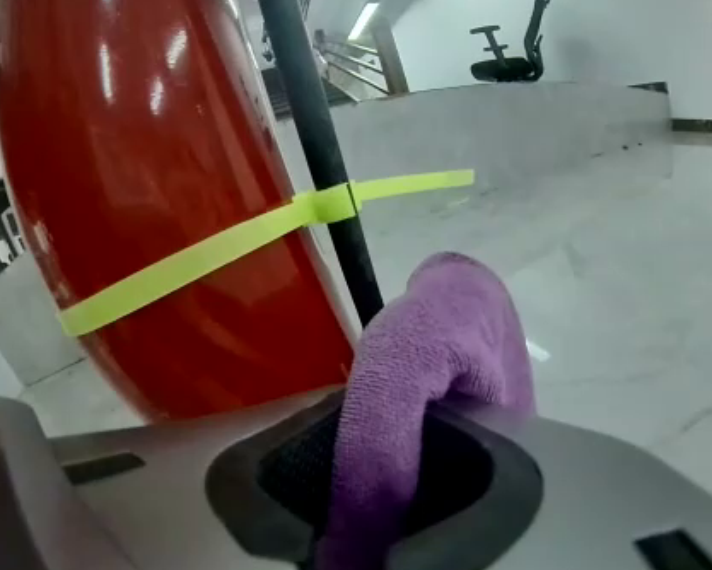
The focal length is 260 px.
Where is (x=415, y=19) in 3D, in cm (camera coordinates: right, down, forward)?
(74.8, -375.5, 251.5)

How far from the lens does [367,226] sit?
1.720 ft

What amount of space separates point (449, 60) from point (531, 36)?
5.303ft

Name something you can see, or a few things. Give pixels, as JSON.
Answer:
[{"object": "cloth", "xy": [422, 374]}, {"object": "yellow-green strap", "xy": [272, 234]}]

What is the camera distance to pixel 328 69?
3.241 meters

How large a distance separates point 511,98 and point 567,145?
300 mm

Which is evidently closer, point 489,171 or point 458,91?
point 458,91

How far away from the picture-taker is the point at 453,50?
2.325 m

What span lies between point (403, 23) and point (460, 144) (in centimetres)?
427.6

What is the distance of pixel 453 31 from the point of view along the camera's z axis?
214.6 cm

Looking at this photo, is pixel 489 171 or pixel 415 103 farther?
pixel 489 171

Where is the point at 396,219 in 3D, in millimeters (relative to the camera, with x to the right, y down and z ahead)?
(86, -140, 533)

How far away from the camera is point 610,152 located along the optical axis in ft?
2.096

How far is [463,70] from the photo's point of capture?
2.381 m

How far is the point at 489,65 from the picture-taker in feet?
4.763

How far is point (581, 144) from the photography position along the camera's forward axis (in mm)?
613

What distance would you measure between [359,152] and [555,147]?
2.113 feet

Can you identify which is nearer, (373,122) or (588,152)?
(373,122)
